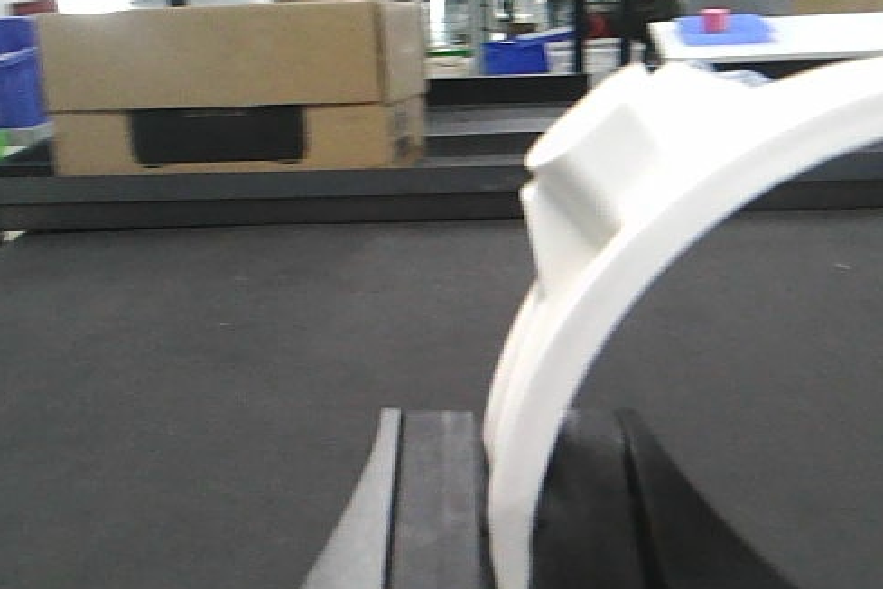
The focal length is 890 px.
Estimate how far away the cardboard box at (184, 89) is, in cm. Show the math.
Real size ≈ 50.0 cm
Edge pixels: (46, 94), (423, 82)
Size in pixels = √((423 - 46)² + (94 - 82)²) = 377 px
Depth = focal length · real size / size in pixels = 890 · 50.0 / 377 = 118.0 cm
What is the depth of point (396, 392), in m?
0.811
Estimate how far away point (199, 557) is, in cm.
62.4
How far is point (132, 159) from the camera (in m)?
1.225
